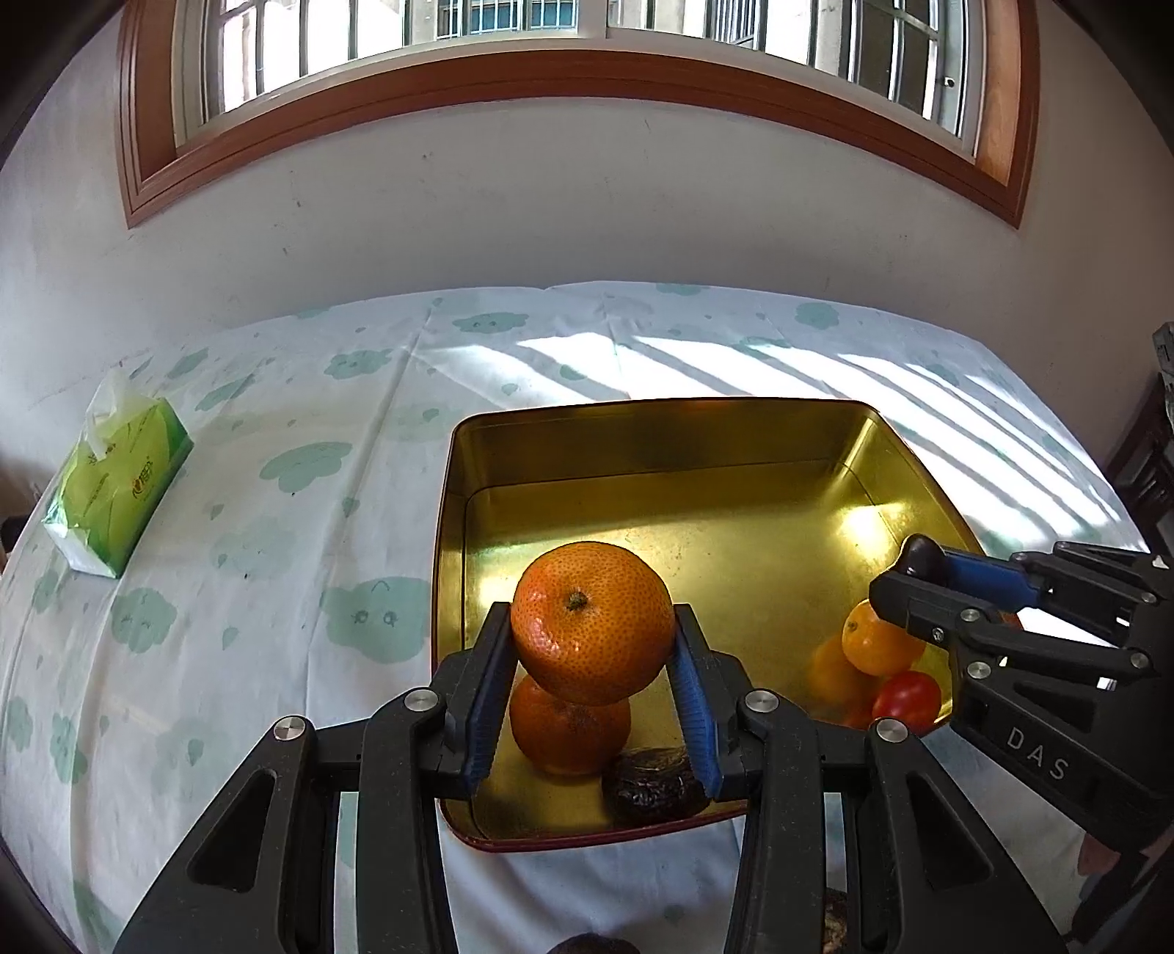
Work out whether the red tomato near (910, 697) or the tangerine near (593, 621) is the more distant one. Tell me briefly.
My answer is the red tomato.

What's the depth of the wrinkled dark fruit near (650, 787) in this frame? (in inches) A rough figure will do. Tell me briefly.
Its depth is about 4 in.

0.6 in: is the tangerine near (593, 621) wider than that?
yes

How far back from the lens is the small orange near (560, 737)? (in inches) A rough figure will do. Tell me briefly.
5 in from the camera.

